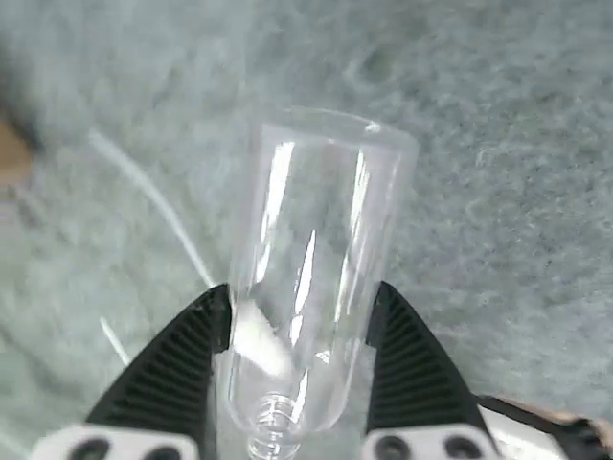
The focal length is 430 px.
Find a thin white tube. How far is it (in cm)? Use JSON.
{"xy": [161, 200], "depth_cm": 21.6}
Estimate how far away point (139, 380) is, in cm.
8.9
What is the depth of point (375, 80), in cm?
19.5
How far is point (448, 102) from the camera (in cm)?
19.6
